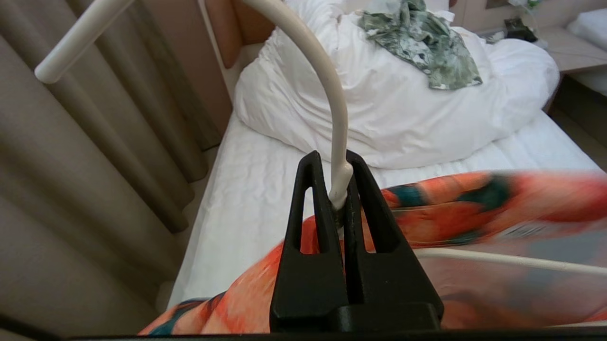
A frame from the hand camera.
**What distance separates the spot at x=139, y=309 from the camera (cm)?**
114.8 cm or so.

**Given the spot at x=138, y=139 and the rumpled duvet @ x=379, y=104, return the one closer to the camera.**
The rumpled duvet @ x=379, y=104 is nearer.

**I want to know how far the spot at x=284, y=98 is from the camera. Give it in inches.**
Depth: 42.6 in.

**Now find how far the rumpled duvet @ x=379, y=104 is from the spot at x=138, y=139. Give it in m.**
1.125 m or so.

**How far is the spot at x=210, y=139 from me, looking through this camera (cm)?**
Maybe 210.4 cm.

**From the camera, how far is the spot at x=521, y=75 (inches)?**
Depth: 40.3 in.

